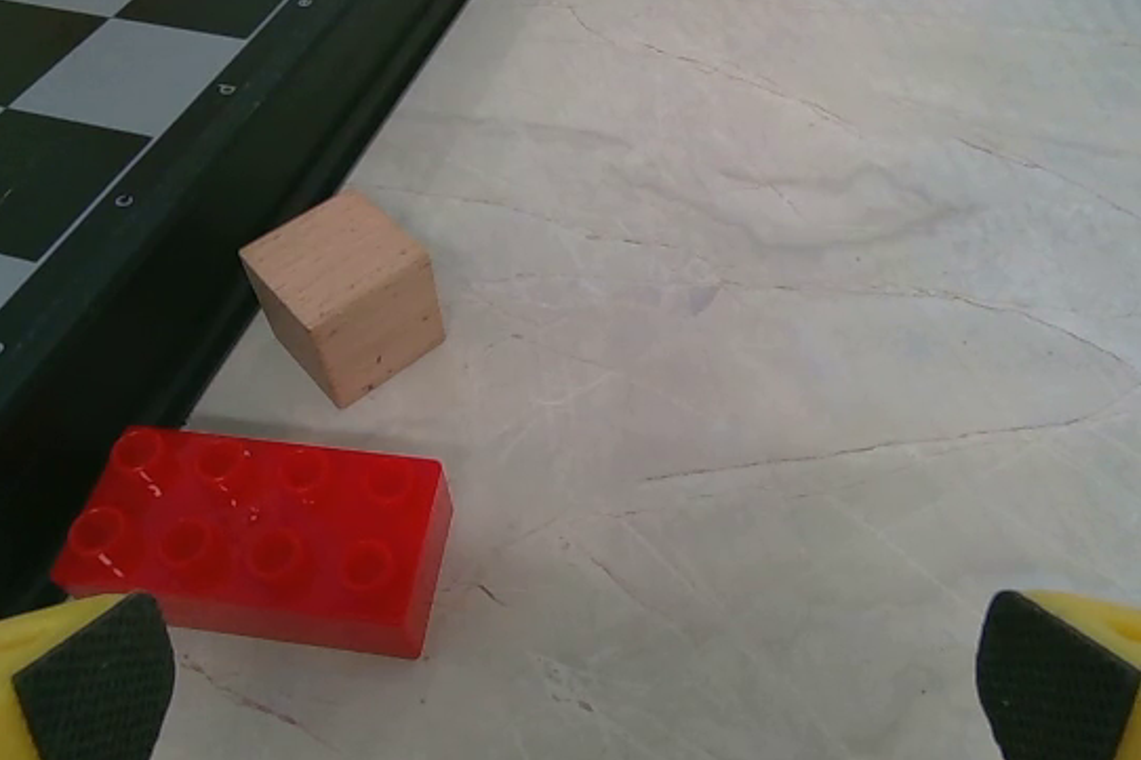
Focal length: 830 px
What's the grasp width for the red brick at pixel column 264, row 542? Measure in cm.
3.5 centimeters or so.
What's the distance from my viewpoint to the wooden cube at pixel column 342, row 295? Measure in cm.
Close to 16.6 centimeters.
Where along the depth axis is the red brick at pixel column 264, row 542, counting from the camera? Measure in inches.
Estimated at 5.7 inches.
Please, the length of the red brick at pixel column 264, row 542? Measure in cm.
Estimated 6.4 centimeters.
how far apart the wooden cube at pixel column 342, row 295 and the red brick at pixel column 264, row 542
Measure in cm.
Somewhere around 5.0 centimeters.
